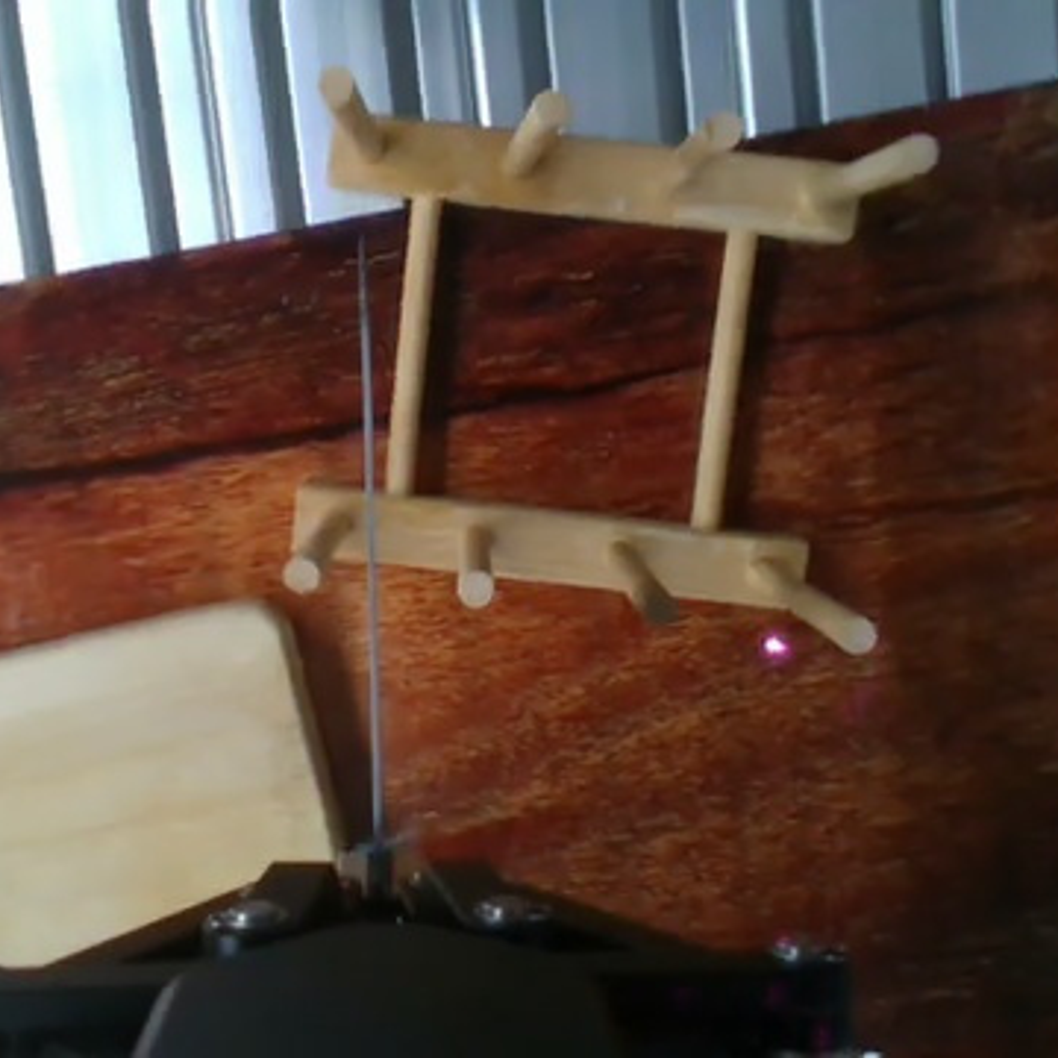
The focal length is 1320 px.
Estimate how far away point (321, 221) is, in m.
0.412
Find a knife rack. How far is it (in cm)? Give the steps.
Pixel: (700, 186)
Edges: (573, 587), (625, 144)
Apparent size = √((625 − 573)² + (587 − 144)²) = 446 px
True size ≈ 13.2 cm
Depth = focal length × true size ÷ apparent size = 1320 × 13.2 ÷ 446 = 39.1 cm
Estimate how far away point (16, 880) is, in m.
0.415
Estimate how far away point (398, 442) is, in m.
0.404
